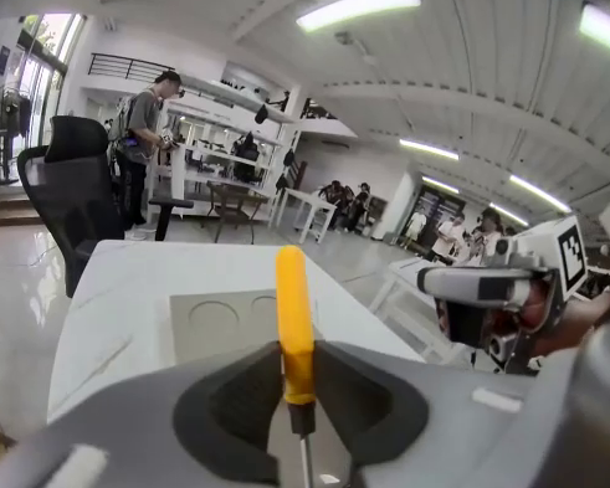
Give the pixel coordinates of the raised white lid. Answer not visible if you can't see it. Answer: not visible
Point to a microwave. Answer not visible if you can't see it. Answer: not visible
So how far is point (303, 390) from the screwdriver seen at (292, 311)? Spell it out. Answer not visible if you can't see it. Answer: four centimetres
Which lies at a shorter distance from the camera: point (184, 232) or point (300, 371)? Answer: point (300, 371)
